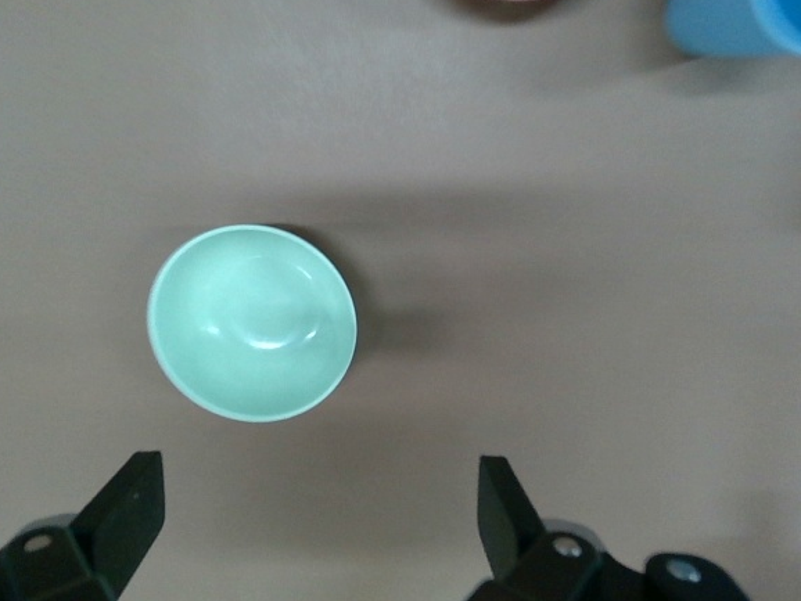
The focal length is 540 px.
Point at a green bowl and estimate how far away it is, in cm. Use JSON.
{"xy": [251, 310], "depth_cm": 39.3}
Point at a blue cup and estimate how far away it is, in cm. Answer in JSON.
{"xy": [735, 6], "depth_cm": 26.3}
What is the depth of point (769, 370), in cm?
39.9
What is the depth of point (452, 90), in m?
0.354
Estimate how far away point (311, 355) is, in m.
0.390
